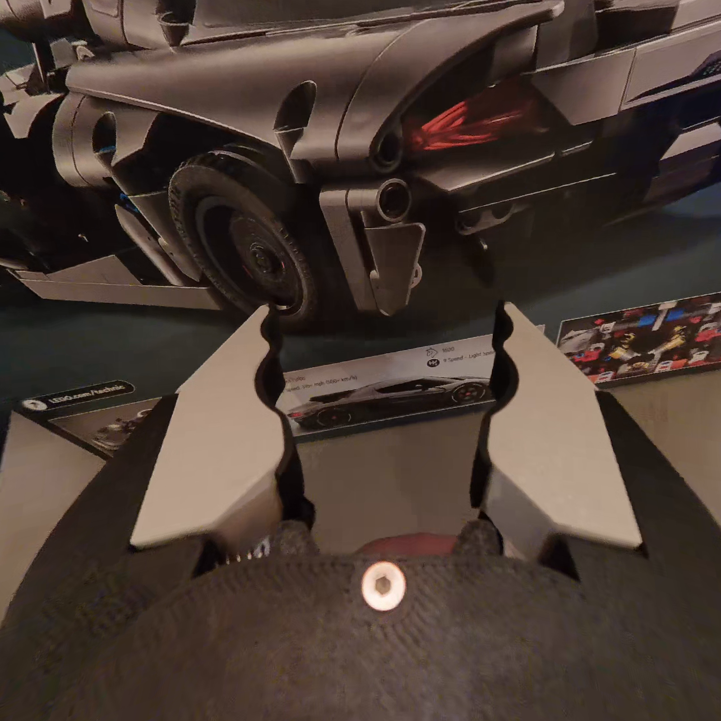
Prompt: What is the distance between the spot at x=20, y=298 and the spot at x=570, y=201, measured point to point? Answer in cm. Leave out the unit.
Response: 18.9

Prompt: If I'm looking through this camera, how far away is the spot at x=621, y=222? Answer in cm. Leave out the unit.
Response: 11.1

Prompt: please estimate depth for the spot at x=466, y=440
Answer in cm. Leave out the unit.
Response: 21.6

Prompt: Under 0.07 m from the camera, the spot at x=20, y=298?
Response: no

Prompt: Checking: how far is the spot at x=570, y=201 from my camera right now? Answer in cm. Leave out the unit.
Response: 10.4

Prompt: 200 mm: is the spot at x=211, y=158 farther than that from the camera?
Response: no

